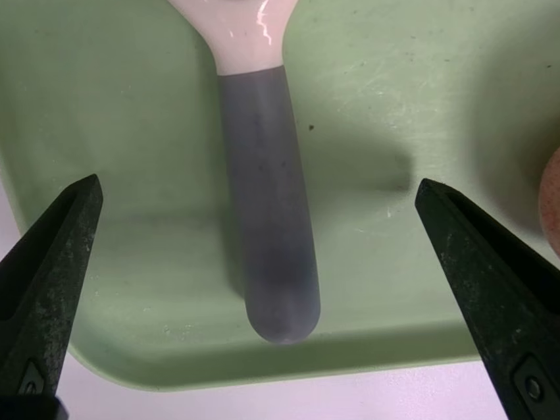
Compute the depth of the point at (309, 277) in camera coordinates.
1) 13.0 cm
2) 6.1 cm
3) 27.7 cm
1
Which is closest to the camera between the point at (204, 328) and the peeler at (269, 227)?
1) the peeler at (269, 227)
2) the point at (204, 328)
1
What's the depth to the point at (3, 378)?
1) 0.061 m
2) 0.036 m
1
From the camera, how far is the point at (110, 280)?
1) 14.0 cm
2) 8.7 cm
1
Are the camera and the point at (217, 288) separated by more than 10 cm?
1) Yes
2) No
1
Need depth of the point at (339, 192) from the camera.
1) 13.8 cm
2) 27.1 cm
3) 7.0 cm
1
